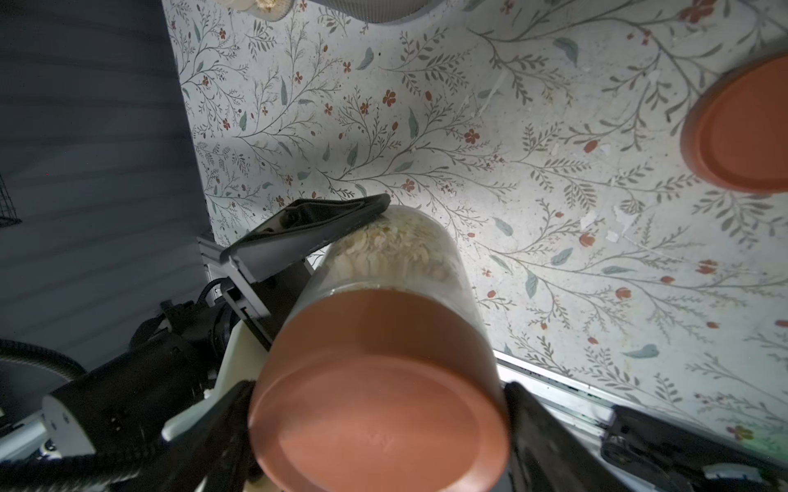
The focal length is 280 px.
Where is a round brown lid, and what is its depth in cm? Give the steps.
Location: (367, 419)
Endpoints: (255, 392), (487, 392)
Apparent size = 487 - 255 = 232 px
Real size ≈ 6.4 cm
Distance = focal length · real size / apparent size = 280 · 6.4 / 232 = 7.7 cm
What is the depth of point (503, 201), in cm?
29.2
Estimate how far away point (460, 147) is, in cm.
29.8
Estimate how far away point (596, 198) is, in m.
0.249
